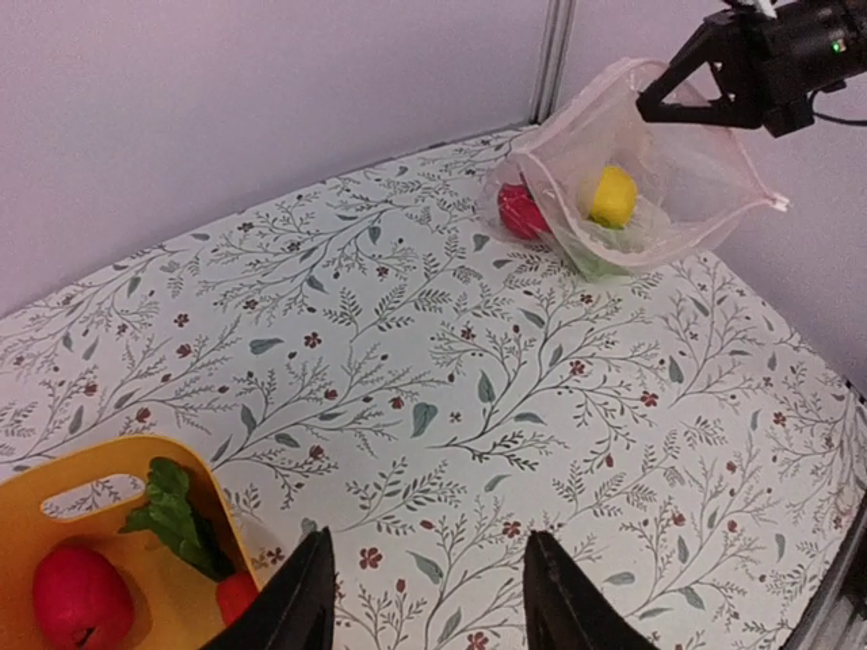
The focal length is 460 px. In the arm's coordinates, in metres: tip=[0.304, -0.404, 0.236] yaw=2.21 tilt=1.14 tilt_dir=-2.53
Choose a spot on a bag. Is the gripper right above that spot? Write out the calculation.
Bag: at (696, 156)
Spot straight below the gripper: (407, 613)
Offset right in the picture ≈ 0.180 m
Offset up in the picture ≈ 0.232 m
Picture right, in the arm's axes = (cos(yaw), sin(yaw)) = (cos(2.21), sin(2.21)) = (-0.597, 0.803)
Picture up, in the arm's axes = (-sin(yaw), cos(yaw)) = (-0.803, -0.597)
Move = offset right * picture right + offset up * picture up = 0.180 * (-0.597, 0.803) + 0.232 * (-0.803, -0.597) = (-0.294, 0.006) m
New position = tip + move = (0.304, -0.404) + (-0.294, 0.006) = (0.010, -0.398) m
Length of the move = sqrt((-0.294)^2 + 0.006^2) = 0.294 m
Lined up (within 0.02 m)? 0.294 >= 0.02, so no
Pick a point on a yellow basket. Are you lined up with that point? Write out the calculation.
Yellow basket: at (176, 599)
Spot straight below the gripper: (407, 613)
Offset right in the picture ≈ -0.166 m
Offset up in the picture ≈ -0.011 m (measured in the arm's xy plane; from this camera angle, the point appears above the landing spot)
Picture right, in the arm's axes = (cos(yaw), sin(yaw)) = (cos(2.21), sin(2.21)) = (-0.597, 0.803)
Picture up, in the arm's axes = (-sin(yaw), cos(yaw)) = (-0.803, -0.597)
Move = offset right * picture right + offset up * picture up = -0.166 * (-0.597, 0.803) + (-0.011) * (-0.803, -0.597) = (0.108, -0.127) m
New position = tip + move = (0.304, -0.404) + (0.108, -0.127) = (0.412, -0.531) m
Length of the move = sqrt(0.108^2 + (-0.127)^2) = 0.167 m
Lined up (within 0.02 m)? 0.167 >= 0.02, so no
